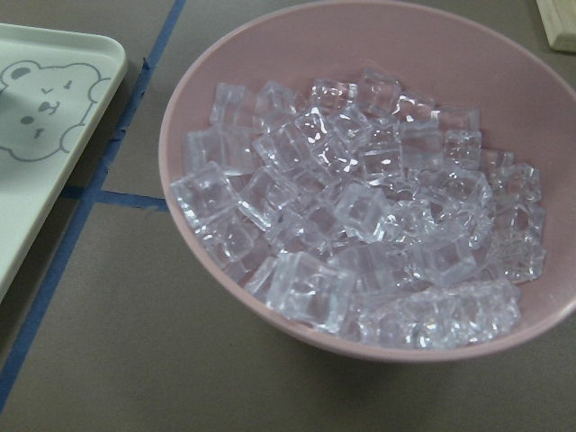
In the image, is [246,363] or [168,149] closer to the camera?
[168,149]

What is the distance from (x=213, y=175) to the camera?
0.628 ft

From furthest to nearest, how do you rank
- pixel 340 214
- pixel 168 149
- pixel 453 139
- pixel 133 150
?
pixel 133 150 > pixel 453 139 > pixel 340 214 > pixel 168 149

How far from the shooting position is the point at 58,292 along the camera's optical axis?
248 mm

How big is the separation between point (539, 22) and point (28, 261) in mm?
466

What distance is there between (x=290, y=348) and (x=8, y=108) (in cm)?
27.9

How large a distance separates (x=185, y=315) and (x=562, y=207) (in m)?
0.210

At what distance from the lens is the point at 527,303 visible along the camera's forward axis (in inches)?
7.09

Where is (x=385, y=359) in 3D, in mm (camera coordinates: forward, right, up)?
(150, 35, -51)

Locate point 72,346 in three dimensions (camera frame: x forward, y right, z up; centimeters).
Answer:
(23.3, -12.1, -7.1)

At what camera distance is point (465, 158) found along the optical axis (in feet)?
0.785

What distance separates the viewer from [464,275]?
201 millimetres

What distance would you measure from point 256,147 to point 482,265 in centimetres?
13.2

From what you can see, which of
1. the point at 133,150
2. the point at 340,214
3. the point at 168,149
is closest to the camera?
the point at 168,149

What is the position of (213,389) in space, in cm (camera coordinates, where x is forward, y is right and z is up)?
(22.4, -4.0, -9.1)

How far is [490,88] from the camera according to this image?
0.244 m

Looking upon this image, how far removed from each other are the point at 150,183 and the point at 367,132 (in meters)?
0.151

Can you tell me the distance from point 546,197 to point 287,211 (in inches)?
5.38

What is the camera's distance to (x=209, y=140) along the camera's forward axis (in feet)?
0.668

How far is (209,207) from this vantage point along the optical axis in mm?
184

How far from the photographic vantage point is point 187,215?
17.2 centimetres

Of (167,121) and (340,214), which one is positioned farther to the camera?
(340,214)

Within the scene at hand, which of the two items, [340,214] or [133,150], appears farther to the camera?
[133,150]
